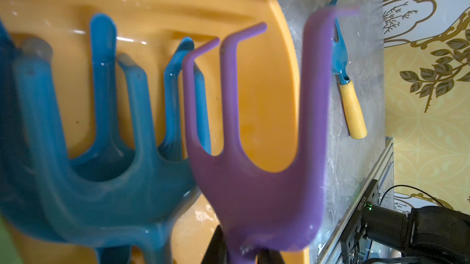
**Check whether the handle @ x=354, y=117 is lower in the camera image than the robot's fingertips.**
No.

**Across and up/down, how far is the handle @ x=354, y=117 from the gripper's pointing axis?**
18.7 cm right; 2.0 cm down.

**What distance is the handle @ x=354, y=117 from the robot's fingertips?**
Approx. 28.1 cm.

